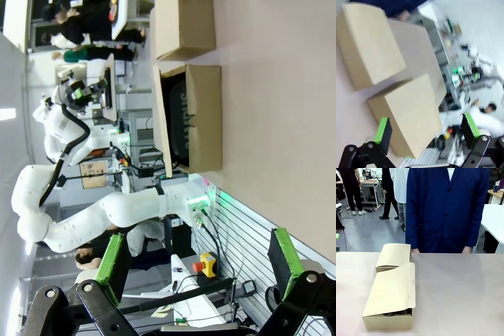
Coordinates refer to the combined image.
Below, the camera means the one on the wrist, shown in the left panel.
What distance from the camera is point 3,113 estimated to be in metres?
3.470

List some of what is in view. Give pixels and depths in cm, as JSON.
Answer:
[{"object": "box", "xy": [200, 115], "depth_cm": 55.8}]

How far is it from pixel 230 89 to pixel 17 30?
5.325 meters

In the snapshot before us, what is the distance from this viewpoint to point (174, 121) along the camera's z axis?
65.2 centimetres

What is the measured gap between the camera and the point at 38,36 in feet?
14.388

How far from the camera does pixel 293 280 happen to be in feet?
0.286

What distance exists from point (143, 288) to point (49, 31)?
5139mm

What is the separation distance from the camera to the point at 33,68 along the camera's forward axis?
4.584 metres

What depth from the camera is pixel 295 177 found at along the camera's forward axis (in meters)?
0.370

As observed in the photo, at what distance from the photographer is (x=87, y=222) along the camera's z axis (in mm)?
862

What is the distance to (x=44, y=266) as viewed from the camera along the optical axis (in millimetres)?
3859

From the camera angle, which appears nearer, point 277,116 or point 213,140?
point 277,116

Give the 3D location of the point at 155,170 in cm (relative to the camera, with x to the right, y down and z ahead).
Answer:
(-13.5, 2.5, 264.5)

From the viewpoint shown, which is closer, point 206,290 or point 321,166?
point 321,166

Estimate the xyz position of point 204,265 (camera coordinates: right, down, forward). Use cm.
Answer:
(14.1, 39.0, 96.3)

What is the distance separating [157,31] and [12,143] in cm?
411.1

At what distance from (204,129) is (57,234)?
62.9cm

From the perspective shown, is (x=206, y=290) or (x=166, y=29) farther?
(x=206, y=290)
